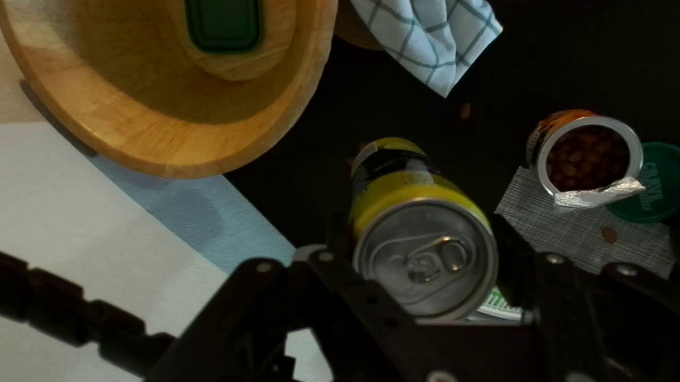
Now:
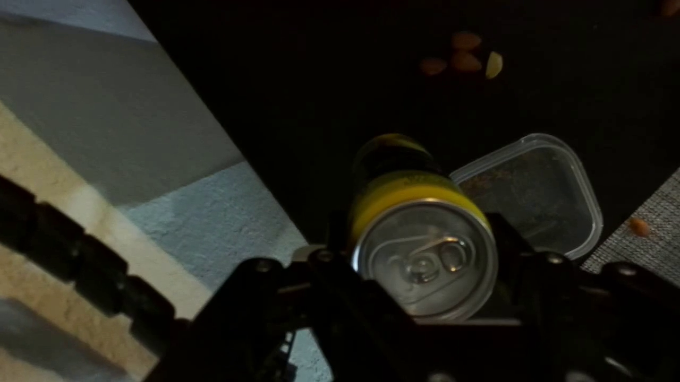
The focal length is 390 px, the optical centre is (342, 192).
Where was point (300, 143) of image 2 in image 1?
[294, 209]
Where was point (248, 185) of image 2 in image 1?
[271, 235]
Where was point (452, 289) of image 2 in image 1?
moved
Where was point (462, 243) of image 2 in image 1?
moved
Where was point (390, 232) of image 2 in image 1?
moved
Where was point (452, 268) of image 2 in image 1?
moved
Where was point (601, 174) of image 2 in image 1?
hidden
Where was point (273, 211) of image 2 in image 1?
[287, 248]
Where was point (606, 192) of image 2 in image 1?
hidden
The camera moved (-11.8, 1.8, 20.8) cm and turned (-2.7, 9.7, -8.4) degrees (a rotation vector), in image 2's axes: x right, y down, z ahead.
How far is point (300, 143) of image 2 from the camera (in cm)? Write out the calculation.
Match in image 1: (294, 209)
Lens distortion: small
Corrected for the turn = (294, 209) rotated by (2.7, -9.7, 8.4) degrees = (224, 179)
Disparity in x = 224 − 300 = -76 px
Pixels from centre = 224 − 342 = -118 px
Depth = (focal length × move right − pixels from centre × move ahead) / disparity = (390 × (-11.8) − (-118) × 20.8) / (-76) = (-4602 − (-2454.4)) / (-76) = -2147.6 / (-76) = 28.3 cm
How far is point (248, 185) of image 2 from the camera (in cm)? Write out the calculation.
Match in image 1: (271, 235)
Lens distortion: small
Corrected for the turn = (271, 235) rotated by (2.7, -9.7, 8.4) degrees = (196, 202)
Disparity in x = 196 − 248 = -52 px
Pixels from centre = 196 − 342 = -146 px
Depth = (focal length × move right − pixels from centre × move ahead) / disparity = (390 × (-11.8) − (-146) × 20.8) / (-52) = (-4602 − (-3036.8)) / (-52) = -1565.2 / (-52) = 30.1 cm
